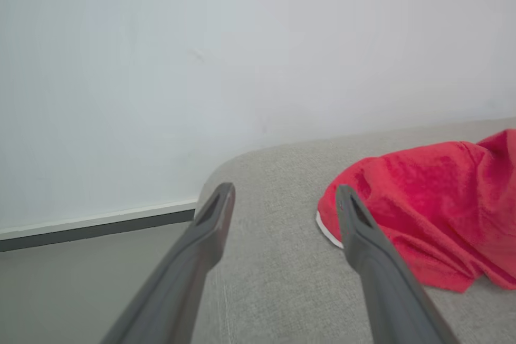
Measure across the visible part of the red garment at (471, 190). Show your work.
True span ≈ 10.5 cm
Edges: (470, 142), (474, 280)
Span in the image = √((474 − 470)² + (280 − 142)²) = 138 px
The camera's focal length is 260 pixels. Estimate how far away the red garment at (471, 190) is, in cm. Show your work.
Depth = focal length × true span / span in the image = 260 × 10.5 / 138 = 19.8 cm
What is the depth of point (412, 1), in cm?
55.1
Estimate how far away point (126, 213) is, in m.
0.659
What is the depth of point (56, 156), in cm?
54.1
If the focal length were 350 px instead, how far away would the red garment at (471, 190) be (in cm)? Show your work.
Depth = focal length × true span / span in the image = 350 × 10.5 / 138 = 26.6 cm
